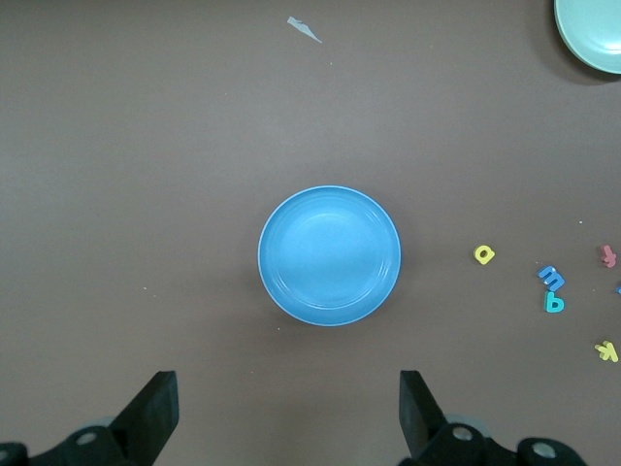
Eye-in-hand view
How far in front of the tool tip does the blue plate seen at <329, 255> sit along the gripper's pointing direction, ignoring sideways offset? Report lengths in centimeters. 37.4 cm
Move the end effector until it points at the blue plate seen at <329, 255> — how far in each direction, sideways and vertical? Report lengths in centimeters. 3.2 cm right and 0.3 cm up
